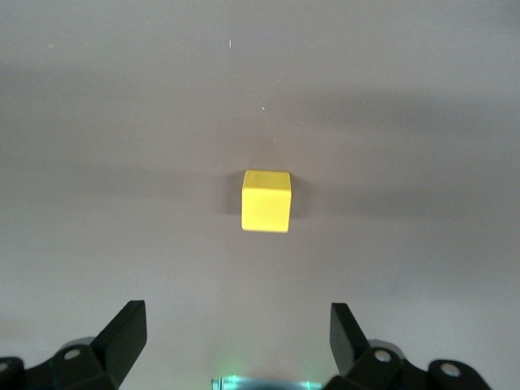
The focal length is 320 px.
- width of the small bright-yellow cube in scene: 4.9 cm.
